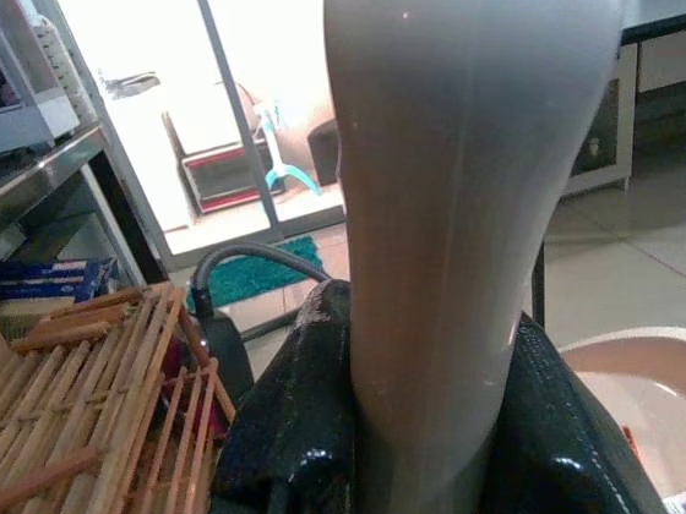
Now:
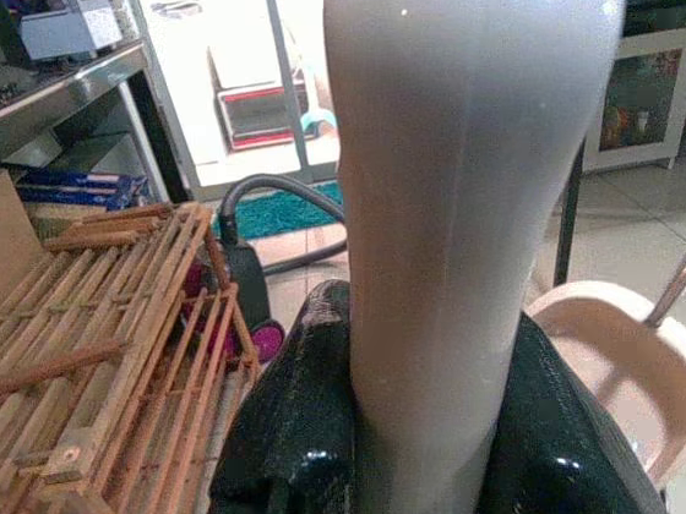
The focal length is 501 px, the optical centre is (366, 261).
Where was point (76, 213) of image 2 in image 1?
[43, 306]
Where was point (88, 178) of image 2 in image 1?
[54, 267]
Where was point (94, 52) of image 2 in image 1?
[52, 141]
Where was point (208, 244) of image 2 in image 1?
[183, 322]
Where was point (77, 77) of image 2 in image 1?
[39, 167]
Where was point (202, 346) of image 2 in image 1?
[187, 430]
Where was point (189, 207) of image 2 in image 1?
[160, 289]
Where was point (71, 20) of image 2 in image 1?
[26, 113]
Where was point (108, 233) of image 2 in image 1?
[78, 326]
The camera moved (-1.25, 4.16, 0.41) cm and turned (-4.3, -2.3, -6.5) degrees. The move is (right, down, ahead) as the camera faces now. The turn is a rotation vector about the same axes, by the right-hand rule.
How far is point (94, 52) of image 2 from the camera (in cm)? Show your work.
In image 1: (52, 141)
Lens distortion: small
With the camera's turn undone = (52, 141) rotated by (4.3, 2.3, 6.5) degrees = (90, 70)
Parallax in y = 70 - 52 = 18 px
Pixels from centre = 70 - 261 = -191 px
Depth = (focal length * move down - pixels from centre * move ahead) / parallax = (501 * 4.16 - (-191) * 0.41) / 18 = (2084.16 - (-78.31)) / 18 = 2162.47 / 18 = 120.1 cm
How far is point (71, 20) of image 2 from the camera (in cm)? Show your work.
In image 1: (26, 113)
Lens distortion: small
With the camera's turn undone = (26, 113) rotated by (4.3, 2.3, 6.5) degrees = (67, 39)
Parallax in y = 39 - 20 = 19 px
Pixels from centre = 39 - 261 = -222 px
Depth = (focal length * move down - pixels from centre * move ahead) / parallax = (501 * 4.16 - (-222) * 0.41) / 19 = (2084.16 - (-91.02)) / 19 = 2175.18 / 19 = 114.5 cm
